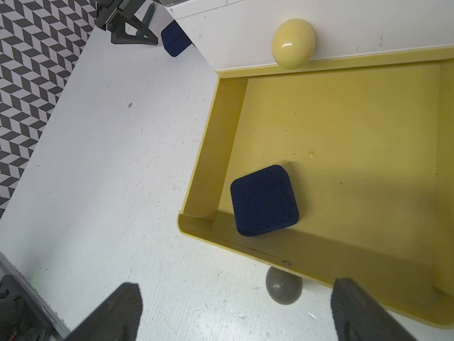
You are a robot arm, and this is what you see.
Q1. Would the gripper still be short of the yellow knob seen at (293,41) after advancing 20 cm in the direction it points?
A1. No

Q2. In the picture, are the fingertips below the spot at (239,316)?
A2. No

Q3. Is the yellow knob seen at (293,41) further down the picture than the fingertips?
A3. No

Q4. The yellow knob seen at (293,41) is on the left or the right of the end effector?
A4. right

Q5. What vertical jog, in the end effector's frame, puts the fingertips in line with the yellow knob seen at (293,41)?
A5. 8.0 cm up

